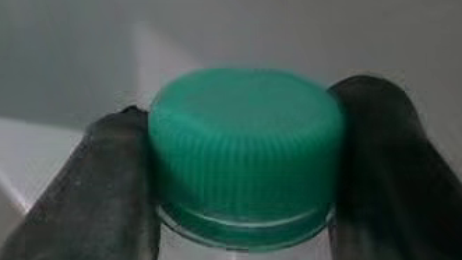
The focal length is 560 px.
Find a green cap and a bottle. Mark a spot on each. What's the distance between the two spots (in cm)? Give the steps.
Green cap: pixel (246, 139), depth: about 7.5 cm
Bottle: pixel (246, 215), depth: about 7.8 cm
Offset in the image plane: about 1.1 cm
Depth offset = 7.8 - 7.5 = 0.3 cm
Straight-line distance = sqrt(offset in the image plane^2 + depth offset^2) = sqrt(1.1^2 + 0.3^2) = 1.1 cm
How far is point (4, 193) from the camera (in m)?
0.27
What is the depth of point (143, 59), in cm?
24.1
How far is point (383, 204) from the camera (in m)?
0.07
